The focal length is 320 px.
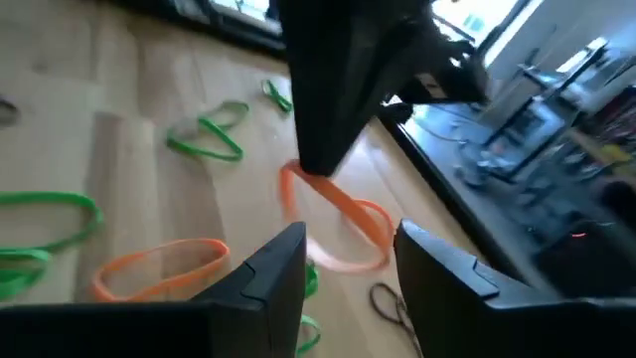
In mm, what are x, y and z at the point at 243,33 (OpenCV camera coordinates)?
(-125, -227, 497)

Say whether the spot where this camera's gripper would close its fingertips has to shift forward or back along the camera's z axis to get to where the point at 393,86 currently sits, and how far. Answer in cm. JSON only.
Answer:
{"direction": "forward", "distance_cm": 2.4}

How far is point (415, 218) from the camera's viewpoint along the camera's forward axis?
1.274ft

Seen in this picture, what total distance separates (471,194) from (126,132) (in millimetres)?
2926

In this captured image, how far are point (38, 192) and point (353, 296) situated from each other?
221mm

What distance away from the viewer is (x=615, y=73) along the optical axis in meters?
2.49

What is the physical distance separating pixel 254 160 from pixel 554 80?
3393 mm

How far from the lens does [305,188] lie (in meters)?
0.33

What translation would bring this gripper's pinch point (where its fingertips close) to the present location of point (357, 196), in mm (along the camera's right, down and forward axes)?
(26, 0, 251)

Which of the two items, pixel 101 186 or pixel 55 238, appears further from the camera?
pixel 101 186

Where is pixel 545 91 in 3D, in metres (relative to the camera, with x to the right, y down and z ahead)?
(1.988, -0.791, 2.881)

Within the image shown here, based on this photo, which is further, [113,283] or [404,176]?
[404,176]

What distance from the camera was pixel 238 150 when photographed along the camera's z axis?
0.31 meters

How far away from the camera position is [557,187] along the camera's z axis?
9.177ft

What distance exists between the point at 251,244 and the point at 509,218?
308.7cm

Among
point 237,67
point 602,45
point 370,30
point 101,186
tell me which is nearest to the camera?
point 370,30

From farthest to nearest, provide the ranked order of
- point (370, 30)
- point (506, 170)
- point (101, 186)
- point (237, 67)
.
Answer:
point (506, 170)
point (237, 67)
point (101, 186)
point (370, 30)

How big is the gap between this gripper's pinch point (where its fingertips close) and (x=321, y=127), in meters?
0.04

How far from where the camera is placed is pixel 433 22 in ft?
0.43

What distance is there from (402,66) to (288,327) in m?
0.11

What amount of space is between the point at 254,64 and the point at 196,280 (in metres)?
0.36

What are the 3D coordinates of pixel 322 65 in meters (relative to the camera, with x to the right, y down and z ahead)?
(-0.001, -0.043, 0.120)

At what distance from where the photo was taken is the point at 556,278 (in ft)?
7.80

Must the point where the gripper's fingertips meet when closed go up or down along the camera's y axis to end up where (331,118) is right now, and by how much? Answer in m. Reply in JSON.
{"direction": "up", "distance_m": 0.041}

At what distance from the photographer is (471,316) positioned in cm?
6.1

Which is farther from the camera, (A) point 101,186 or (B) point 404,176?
(B) point 404,176

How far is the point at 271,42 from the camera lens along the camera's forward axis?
52.6 cm
